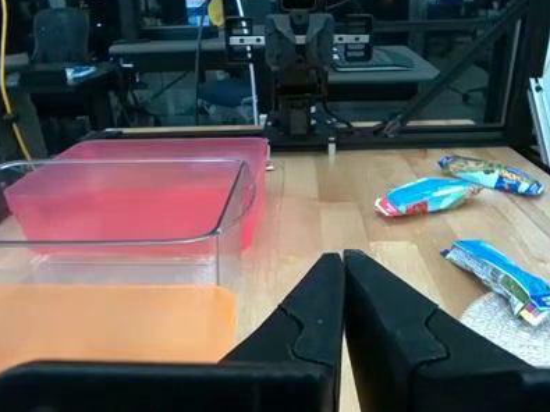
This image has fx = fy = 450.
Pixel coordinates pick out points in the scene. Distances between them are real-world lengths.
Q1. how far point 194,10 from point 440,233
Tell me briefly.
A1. That's roughly 106.0 cm.

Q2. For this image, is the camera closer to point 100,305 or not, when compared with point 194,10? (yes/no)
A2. yes

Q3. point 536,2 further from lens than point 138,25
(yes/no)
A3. no

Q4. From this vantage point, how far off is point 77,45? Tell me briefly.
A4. The camera is 232.8 cm from point 77,45.

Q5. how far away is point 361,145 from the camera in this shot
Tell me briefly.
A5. About 76.7 cm.

